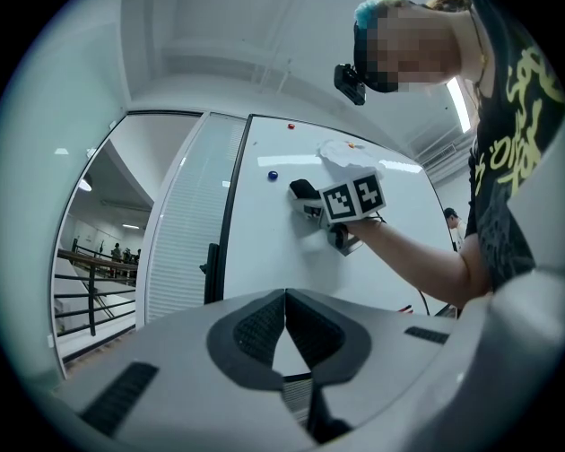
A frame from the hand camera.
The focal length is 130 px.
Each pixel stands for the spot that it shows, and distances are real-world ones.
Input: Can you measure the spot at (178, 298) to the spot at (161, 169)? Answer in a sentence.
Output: The segment joining the spot at (178, 298) and the spot at (161, 169) has a length of 95.7 cm.
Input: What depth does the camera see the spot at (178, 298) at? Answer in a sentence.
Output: The camera is separated from the spot at (178, 298) by 42.9 cm.
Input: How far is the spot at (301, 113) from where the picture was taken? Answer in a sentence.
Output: By my estimate, the spot at (301, 113) is 119.9 cm from the camera.
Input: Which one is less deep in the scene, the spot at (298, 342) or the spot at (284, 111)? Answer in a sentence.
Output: In the depth comparison of the spot at (298, 342) and the spot at (284, 111), the closer one is the spot at (298, 342).
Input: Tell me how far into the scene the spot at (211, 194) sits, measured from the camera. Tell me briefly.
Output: The spot at (211, 194) is at a depth of 60.9 cm.
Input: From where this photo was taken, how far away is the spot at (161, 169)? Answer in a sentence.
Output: By my estimate, the spot at (161, 169) is 79.1 cm from the camera.
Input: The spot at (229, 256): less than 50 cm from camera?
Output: Yes.
